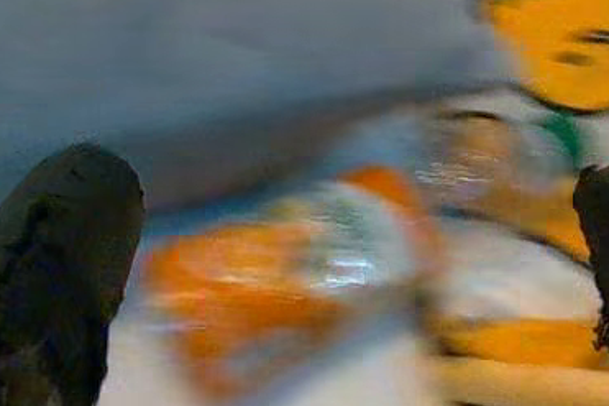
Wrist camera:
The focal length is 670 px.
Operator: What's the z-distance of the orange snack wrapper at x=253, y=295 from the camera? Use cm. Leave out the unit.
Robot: 19.5
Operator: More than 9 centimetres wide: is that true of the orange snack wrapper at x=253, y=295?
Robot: No.
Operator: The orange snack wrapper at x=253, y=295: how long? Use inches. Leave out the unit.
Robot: 3.5
